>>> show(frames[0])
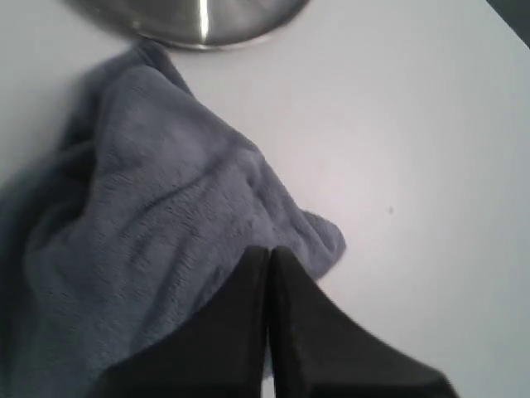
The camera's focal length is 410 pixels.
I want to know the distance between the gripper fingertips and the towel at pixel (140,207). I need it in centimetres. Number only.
12
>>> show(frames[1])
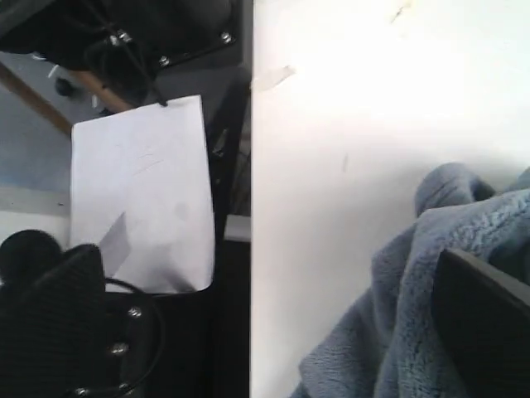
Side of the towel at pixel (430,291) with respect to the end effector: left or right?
right
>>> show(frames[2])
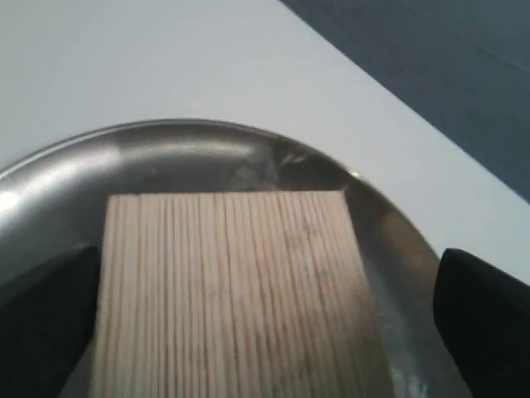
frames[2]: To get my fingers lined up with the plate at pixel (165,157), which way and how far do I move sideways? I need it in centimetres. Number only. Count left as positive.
6
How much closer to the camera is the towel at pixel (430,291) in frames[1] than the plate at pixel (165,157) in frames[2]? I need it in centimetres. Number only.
11
